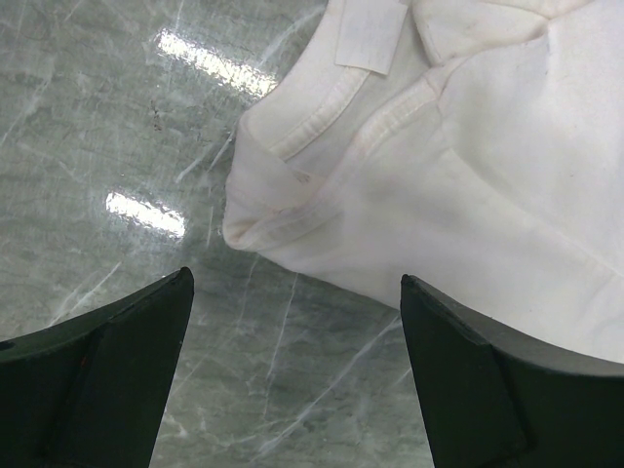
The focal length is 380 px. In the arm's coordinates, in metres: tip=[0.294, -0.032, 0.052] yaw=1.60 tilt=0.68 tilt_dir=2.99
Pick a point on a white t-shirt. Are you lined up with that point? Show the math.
White t-shirt: at (464, 171)
Going straight down, the gripper lands at: (289, 262)
Offset right in the picture ~ 0.080 m
Offset up in the picture ~ 0.042 m
Picture right, in the arm's axes = (cos(yaw), sin(yaw)) = (cos(1.60), sin(1.60)) = (-0.029, 1.000)
Picture up, in the arm's axes = (-sin(yaw), cos(yaw)) = (-1.000, -0.029)
Move = offset right * picture right + offset up * picture up = 0.080 * (-0.029, 1.000) + 0.042 * (-1.000, -0.029) = (-0.044, 0.079) m
Target = tip + move = (0.294, -0.032) + (-0.044, 0.079) = (0.250, 0.047) m
Length of the move = sqrt((-0.044)**2 + 0.079**2) = 0.090 m
Lined up (within 0.02 m)? 0.090 >= 0.02, so no
